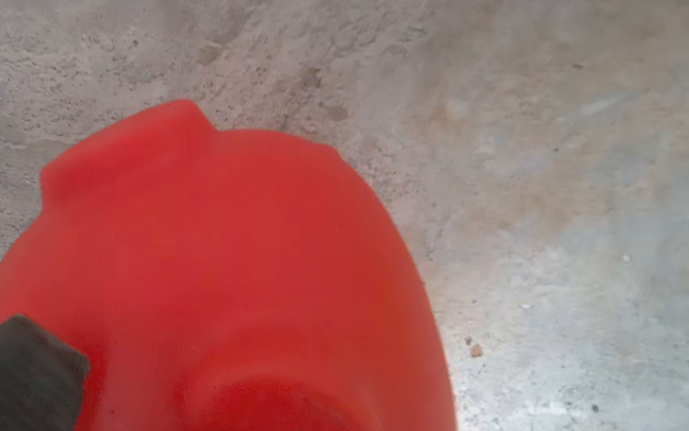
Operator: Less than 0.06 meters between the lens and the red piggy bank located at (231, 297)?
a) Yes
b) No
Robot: b) No
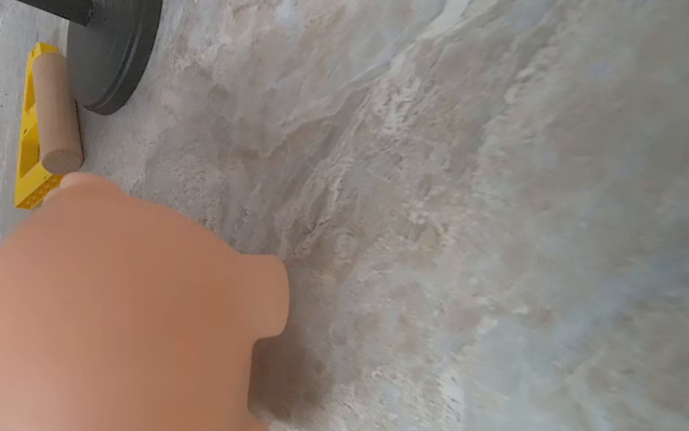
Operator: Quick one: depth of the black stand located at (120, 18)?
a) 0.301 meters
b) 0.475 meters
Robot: a) 0.301 meters
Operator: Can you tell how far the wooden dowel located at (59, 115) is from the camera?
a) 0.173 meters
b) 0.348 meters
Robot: b) 0.348 meters
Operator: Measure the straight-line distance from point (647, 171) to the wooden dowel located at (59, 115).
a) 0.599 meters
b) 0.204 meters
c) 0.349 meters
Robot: c) 0.349 meters
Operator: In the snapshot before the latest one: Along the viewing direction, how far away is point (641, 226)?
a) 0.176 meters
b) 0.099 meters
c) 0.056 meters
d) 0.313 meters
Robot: a) 0.176 meters
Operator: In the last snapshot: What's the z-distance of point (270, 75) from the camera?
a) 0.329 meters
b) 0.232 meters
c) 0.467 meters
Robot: b) 0.232 meters
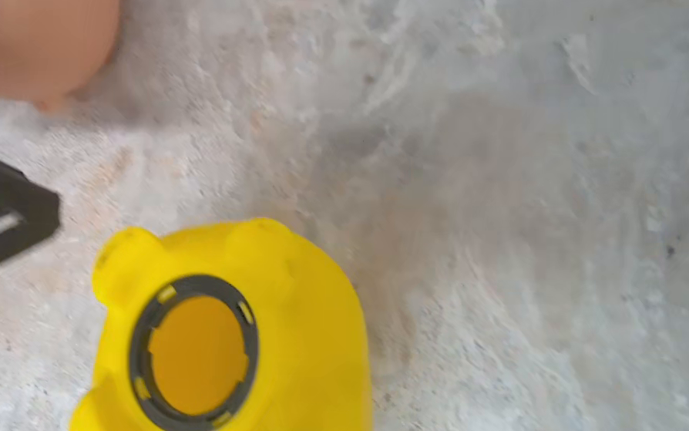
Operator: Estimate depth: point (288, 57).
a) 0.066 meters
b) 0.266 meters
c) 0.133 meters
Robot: b) 0.266 meters
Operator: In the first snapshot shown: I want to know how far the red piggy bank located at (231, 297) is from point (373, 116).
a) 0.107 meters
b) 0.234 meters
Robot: a) 0.107 meters
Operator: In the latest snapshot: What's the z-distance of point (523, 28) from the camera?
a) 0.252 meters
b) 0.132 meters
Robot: a) 0.252 meters
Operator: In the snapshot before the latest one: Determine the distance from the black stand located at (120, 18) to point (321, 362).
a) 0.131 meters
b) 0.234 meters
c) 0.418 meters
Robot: b) 0.234 meters
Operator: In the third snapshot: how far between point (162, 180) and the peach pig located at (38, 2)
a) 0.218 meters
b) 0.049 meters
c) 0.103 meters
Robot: c) 0.103 meters
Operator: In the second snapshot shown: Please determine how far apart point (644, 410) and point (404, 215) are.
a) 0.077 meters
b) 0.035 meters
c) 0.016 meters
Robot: a) 0.077 meters
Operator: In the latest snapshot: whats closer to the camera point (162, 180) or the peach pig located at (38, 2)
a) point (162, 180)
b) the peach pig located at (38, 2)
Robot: b) the peach pig located at (38, 2)
